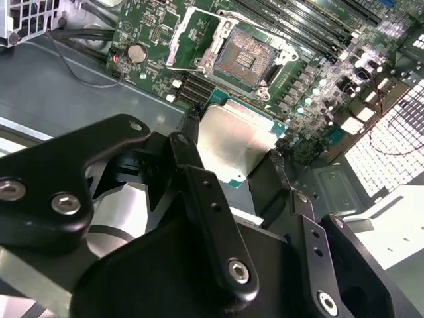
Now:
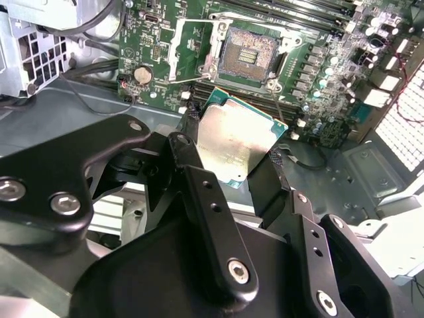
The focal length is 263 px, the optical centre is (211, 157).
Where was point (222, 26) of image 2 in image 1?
[228, 25]
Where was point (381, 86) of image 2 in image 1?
[358, 115]
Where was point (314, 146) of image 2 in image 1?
[287, 159]
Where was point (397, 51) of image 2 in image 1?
[378, 87]
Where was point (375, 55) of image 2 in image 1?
[358, 86]
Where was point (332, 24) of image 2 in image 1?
[328, 49]
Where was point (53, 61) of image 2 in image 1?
[42, 15]
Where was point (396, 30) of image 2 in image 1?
[380, 68]
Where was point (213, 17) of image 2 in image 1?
[221, 13]
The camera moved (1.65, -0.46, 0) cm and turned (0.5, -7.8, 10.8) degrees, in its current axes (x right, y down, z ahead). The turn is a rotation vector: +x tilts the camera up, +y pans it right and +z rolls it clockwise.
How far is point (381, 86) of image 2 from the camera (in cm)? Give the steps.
Same point in image 1: (358, 115)
Lens distortion: small
Without the rotation = (358, 115) rotated by (-0.5, 7.8, -10.8) degrees = (397, 81)
Shift in x = 397 - 381 = 16 px
Pixels from centre = 397 - 211 = 186 px
Depth = (focal length × move right - pixels from centre × move ahead) / shift = (263 × 1.65 - 186 × 0) / 16 = (433.95 - 0) / 16 = 433.95 / 16 = 27.1 cm
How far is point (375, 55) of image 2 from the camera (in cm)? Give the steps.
Same point in image 1: (358, 86)
Lens distortion: small
Without the rotation = (358, 86) rotated by (-0.5, 7.8, -10.8) degrees = (391, 50)
Shift in x = 391 - 375 = 16 px
Pixels from centre = 391 - 211 = 180 px
Depth = (focal length × move right - pixels from centre × move ahead) / shift = (263 × 1.65 - 180 × 0) / 16 = (433.95 - 0) / 16 = 433.95 / 16 = 27.1 cm
